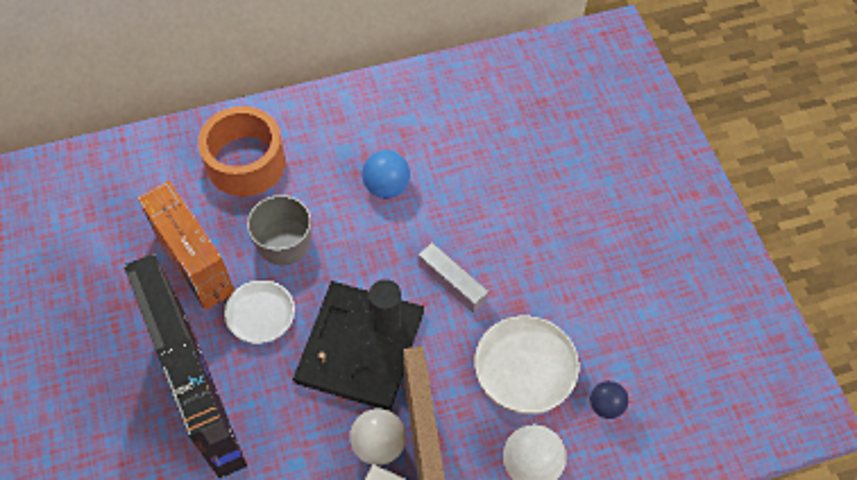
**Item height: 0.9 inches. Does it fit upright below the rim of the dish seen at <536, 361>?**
No

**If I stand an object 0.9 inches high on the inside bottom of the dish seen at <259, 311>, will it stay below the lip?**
No

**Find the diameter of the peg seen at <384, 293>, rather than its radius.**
1.3 inches

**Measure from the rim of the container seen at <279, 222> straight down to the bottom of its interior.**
1.7 inches

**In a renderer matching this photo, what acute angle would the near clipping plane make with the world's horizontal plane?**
30 deg

